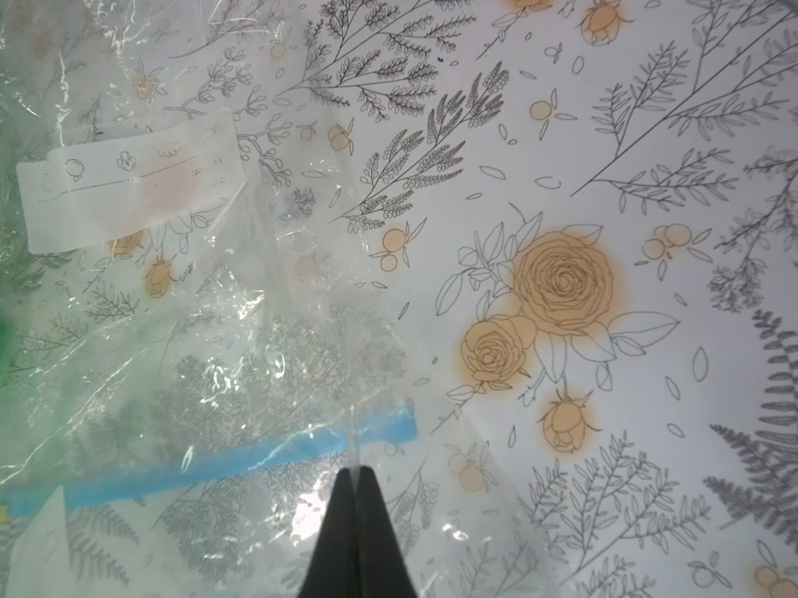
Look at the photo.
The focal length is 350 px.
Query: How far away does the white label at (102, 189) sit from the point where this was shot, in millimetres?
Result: Roughly 218 millimetres from the viewpoint.
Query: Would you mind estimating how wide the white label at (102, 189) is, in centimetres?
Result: Best guess: 5.7 centimetres.
